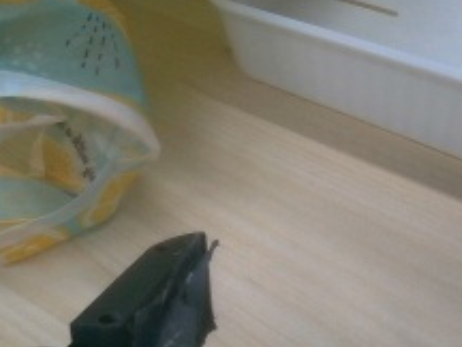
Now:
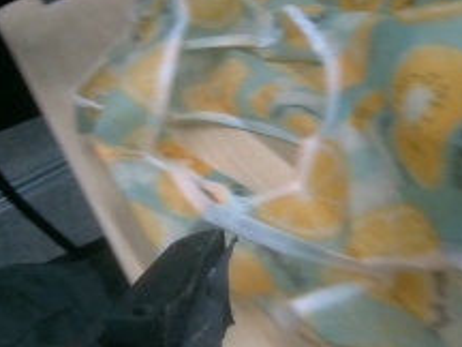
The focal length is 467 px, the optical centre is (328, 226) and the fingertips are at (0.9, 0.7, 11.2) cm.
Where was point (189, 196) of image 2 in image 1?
out of view
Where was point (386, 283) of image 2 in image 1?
[11, 157]
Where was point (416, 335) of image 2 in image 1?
[61, 208]
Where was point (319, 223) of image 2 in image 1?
out of view
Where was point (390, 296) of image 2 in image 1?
[21, 172]
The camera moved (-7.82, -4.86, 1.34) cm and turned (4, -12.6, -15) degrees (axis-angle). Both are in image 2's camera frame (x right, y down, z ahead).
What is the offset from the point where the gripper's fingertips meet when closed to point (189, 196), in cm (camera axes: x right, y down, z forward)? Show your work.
In image 1: out of view, so can't triangulate
Depth by eye ≈ 20.1 cm
Right of the camera = (x - centre x) * depth / focal length = (189 - 328) * 20.1 / 467 = -6.0 cm
Down from the camera = (y - centre y) * depth / focal length = (196 - 226) * 20.1 / 467 = -1.3 cm
From the fingertips = (right, down, depth) - fingertips = (-6.0, -1.3, 20.1) - (0.9, 0.7, 11.2) = (-6.9, -2.0, 8.9) cm
Between the fingers? no
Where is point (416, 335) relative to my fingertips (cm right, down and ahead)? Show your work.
In image 1: (61, 208)
Lens distortion: small
Without the rotation = (61, 208) rotated by (-4, 12.6, 15) degrees = (192, 191)
Disparity in x = 192 - 416 = -224 px
Pixels from centre = 192 - 328 = -136 px
Depth = (focal length * move right - pixels from centre * move ahead) / disparity = (467 * (-7.82) - (-136) * 1.34) / (-224) = (-3651.94 - (-182.24)) / (-224) = -3469.7 / (-224) = 15.5 cm
Right of the camera = (x - centre x) * depth / focal length = (416 - 328) * 15.5 / 467 = 2.9 cm
Down from the camera = (y - centre y) * depth / focal length = (335 - 226) * 15.5 / 467 = 3.6 cm
From the fingertips = (right, down, depth) - fingertips = (2.9, 3.6, 15.5) - (0.9, 0.7, 11.2) = (2.0, 2.9, 4.3) cm
Between the fingers? no
